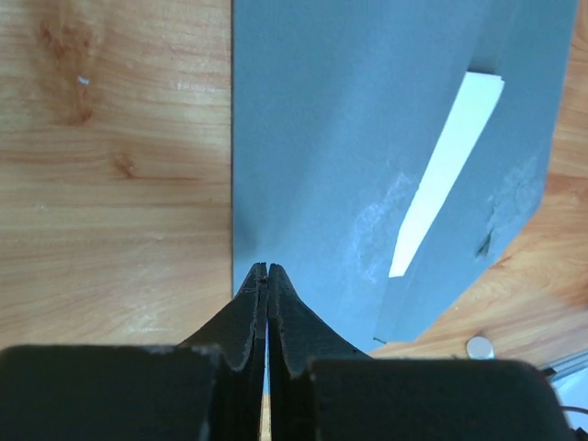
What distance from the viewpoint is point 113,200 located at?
11.8 cm

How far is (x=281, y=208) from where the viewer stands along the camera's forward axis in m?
0.151

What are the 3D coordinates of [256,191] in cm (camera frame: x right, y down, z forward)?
(-1.4, -1.0, 14.2)

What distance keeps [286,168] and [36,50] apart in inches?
3.17

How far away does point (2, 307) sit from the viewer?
120 millimetres

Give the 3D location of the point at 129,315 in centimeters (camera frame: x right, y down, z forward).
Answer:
(-6.3, 3.6, 14.8)

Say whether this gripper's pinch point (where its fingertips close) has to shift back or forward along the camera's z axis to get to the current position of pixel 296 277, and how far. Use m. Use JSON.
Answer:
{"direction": "forward", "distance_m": 0.031}

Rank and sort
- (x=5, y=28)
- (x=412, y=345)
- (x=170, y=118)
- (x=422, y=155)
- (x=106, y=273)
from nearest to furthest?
(x=5, y=28), (x=170, y=118), (x=106, y=273), (x=422, y=155), (x=412, y=345)

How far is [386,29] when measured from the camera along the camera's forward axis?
0.419 feet

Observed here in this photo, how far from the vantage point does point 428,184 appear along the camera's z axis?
0.602 ft

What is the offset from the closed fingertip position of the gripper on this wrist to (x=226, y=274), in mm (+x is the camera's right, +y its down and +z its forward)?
(-17, 3, 11)

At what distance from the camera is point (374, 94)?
14.0 centimetres

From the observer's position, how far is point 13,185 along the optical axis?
3.99 inches

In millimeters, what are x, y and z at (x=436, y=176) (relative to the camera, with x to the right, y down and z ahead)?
(64, -20, 183)

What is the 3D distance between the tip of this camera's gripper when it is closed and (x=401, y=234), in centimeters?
8.1

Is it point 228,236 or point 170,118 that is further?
point 228,236

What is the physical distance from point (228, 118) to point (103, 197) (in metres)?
0.045

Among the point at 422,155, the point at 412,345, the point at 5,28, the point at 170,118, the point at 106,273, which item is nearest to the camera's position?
the point at 5,28

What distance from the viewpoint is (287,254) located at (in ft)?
0.551

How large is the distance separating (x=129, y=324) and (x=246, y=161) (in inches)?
3.15

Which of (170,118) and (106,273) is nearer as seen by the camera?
(170,118)

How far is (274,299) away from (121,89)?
68 millimetres

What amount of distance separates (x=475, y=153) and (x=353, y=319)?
10.7cm

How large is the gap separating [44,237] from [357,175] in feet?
0.367

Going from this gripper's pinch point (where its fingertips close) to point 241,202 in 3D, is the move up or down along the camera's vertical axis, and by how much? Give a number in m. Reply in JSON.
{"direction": "up", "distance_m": 0.025}

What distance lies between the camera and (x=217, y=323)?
0.290ft

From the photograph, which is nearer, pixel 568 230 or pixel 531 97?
pixel 531 97
